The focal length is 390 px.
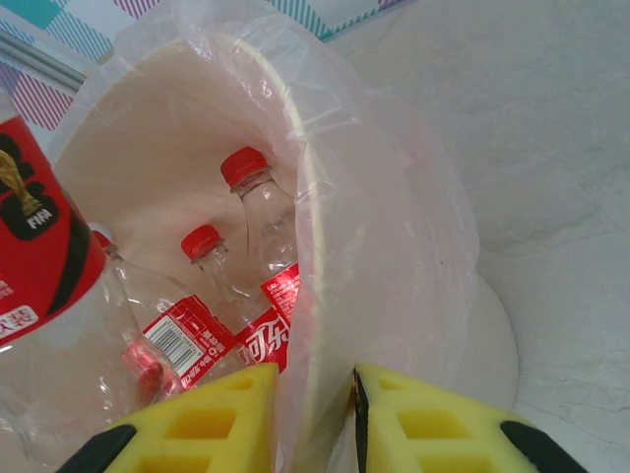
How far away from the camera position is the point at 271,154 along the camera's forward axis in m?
0.242

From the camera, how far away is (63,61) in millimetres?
751

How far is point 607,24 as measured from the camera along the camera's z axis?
346mm

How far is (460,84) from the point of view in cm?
42.2

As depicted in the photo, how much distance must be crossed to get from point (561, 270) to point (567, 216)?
47 mm

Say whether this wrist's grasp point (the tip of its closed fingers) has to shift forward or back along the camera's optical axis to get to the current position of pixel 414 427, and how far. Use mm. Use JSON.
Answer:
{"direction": "back", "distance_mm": 23}

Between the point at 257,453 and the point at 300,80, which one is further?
the point at 300,80

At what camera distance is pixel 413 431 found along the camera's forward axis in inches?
2.76

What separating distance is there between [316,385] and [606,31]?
0.432 meters

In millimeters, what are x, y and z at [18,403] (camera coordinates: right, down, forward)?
(-174, 99, 229)

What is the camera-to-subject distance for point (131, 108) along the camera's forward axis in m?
0.216

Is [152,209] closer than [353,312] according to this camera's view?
No

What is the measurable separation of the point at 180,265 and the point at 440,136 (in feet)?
0.989

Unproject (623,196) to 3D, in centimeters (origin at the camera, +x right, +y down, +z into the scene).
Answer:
(24.8, -3.3, 30.3)

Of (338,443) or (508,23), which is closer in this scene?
(338,443)

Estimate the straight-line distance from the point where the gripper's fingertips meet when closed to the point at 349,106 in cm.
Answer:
7.6

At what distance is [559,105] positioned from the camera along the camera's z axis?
0.352 m

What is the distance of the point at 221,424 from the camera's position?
70mm

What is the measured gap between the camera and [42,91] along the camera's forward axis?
0.752 meters

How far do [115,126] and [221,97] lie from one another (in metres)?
0.075

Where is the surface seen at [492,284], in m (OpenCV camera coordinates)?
(0.163, 0.041, 0.344)

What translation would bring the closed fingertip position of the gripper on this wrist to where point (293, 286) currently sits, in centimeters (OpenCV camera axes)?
(-1.1, -0.7, 13.3)

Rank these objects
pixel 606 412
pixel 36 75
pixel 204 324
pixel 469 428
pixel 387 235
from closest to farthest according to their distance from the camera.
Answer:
pixel 469 428 < pixel 387 235 < pixel 204 324 < pixel 606 412 < pixel 36 75

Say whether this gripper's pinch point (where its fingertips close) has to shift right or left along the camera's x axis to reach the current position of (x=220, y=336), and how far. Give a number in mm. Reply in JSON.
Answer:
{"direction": "left", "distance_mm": 58}

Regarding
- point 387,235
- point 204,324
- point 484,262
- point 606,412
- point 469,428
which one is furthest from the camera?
point 484,262

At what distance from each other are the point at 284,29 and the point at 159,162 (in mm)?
153

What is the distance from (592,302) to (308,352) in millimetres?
306
